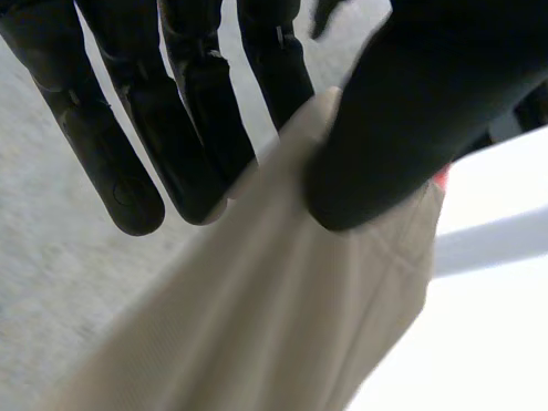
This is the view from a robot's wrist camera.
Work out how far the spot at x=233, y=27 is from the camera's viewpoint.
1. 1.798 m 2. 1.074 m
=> 2
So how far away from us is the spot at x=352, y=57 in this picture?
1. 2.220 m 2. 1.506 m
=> 2
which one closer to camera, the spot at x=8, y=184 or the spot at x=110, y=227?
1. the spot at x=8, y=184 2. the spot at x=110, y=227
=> 1
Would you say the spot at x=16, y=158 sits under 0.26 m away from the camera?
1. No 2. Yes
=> 1
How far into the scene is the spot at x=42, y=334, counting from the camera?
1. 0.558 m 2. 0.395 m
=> 1
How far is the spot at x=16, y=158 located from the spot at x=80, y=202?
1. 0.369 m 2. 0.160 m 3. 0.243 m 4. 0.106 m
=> 4
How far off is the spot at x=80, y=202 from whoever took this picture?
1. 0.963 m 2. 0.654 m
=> 2
